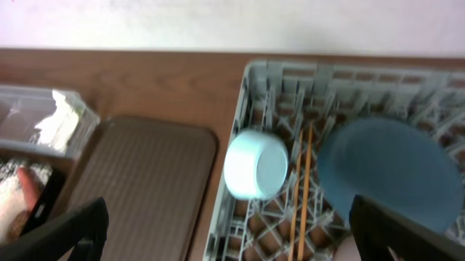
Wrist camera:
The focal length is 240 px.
Say whether the grey dishwasher rack near (273, 78) is less than 290 mm from the pincer tips.
nope
The white bowl near (256, 163): nearer than 100 mm to the end effector's fingertips?
nope
How far left or right of the fingertips is the dark-blue plate near (389, 170)? Tell me briefly.
227 mm right, approximately.
